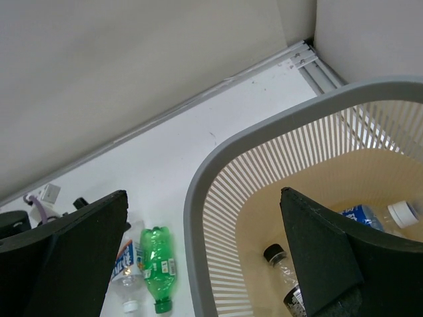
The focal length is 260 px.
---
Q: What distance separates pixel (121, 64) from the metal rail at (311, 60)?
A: About 472 mm.
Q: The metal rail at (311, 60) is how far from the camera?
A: About 661 mm.
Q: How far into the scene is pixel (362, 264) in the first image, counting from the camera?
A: About 67 mm.
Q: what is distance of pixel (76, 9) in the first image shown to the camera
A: About 521 mm.
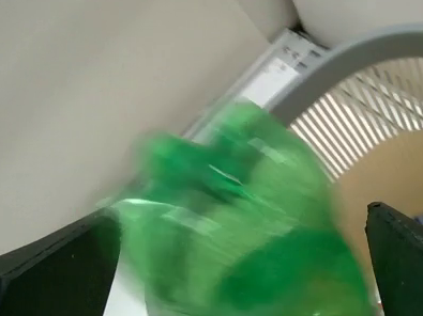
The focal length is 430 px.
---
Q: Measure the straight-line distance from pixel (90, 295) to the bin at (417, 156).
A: About 287 mm.
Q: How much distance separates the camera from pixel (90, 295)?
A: About 126 mm.
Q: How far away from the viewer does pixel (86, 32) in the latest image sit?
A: About 644 mm.
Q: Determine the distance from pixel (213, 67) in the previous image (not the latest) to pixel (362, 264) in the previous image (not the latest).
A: About 700 mm.
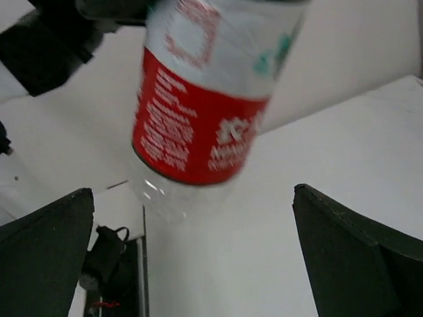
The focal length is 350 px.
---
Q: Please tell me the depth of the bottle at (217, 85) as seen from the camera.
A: About 131 mm.
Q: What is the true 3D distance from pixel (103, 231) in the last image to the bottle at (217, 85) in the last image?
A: About 500 mm.
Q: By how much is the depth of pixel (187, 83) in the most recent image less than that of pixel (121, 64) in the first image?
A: 506 mm.
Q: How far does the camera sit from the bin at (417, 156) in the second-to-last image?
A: About 327 mm.
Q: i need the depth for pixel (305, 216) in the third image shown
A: About 133 mm.
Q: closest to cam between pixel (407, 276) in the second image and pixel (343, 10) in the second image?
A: Pixel (407, 276) in the second image.
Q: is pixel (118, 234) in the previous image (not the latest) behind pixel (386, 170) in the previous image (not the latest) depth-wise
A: No.
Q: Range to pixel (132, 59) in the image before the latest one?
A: About 697 mm.
